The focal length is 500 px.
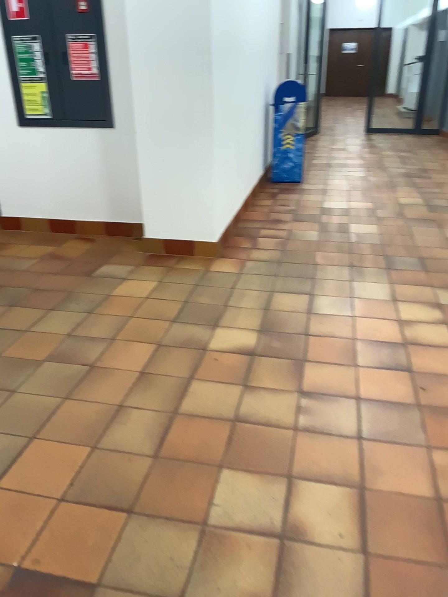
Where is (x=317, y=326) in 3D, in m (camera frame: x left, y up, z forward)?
(-0.52, -0.19, 2.72)

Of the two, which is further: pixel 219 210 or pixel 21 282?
pixel 219 210

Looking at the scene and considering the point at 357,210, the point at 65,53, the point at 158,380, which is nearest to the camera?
the point at 158,380

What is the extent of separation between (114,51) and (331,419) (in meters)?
2.97

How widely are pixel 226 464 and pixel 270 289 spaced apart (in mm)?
1522

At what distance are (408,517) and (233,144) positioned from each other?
291 cm

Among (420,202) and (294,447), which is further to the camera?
(420,202)

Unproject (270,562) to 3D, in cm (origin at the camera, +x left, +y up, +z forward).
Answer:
(-14, -79, 145)

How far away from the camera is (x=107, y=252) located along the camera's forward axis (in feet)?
12.5

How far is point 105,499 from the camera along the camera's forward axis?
1668 millimetres

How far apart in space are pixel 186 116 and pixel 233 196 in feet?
3.08

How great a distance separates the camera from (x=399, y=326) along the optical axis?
271cm

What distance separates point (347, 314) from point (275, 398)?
0.89 m

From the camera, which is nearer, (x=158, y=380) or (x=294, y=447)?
(x=294, y=447)

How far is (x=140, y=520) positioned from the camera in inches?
62.7

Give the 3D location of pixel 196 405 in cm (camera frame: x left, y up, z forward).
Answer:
(12, -49, 212)

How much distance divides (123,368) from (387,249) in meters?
2.33

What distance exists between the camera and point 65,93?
3732 millimetres

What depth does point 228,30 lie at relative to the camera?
3.33m

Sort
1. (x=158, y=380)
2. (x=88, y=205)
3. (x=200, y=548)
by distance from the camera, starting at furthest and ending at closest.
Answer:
1. (x=88, y=205)
2. (x=158, y=380)
3. (x=200, y=548)

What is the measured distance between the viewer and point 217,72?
320 centimetres

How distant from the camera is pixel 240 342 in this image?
2.59 meters

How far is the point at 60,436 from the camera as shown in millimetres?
1949
